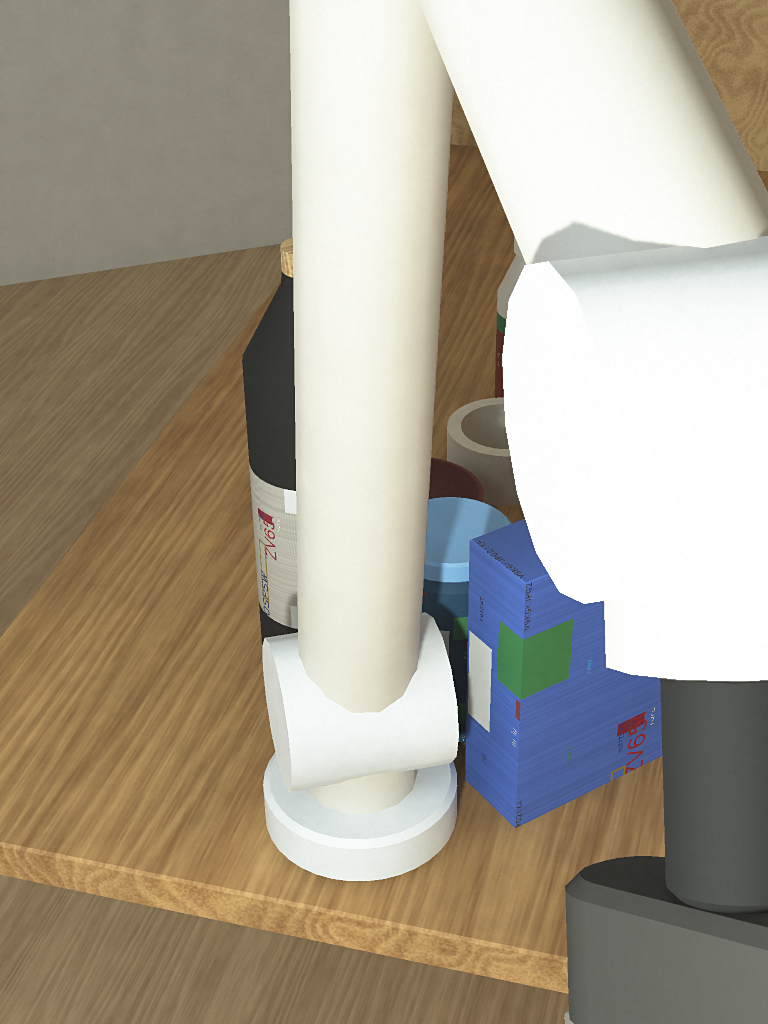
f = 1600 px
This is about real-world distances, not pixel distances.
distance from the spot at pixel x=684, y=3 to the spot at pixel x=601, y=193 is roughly 60.9 inches
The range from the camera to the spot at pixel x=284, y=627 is 44.3 inches.
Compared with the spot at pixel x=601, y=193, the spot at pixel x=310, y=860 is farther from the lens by 21.0 inches.
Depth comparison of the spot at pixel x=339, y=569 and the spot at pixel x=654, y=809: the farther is the spot at pixel x=654, y=809.
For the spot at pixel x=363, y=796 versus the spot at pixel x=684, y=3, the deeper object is the spot at pixel x=684, y=3.
